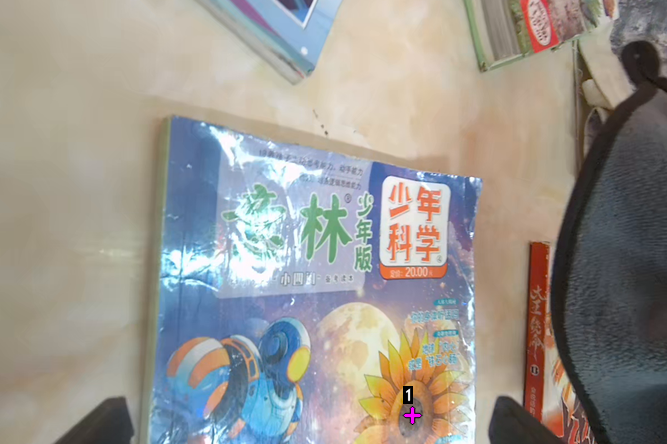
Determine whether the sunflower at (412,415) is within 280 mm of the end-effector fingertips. yes
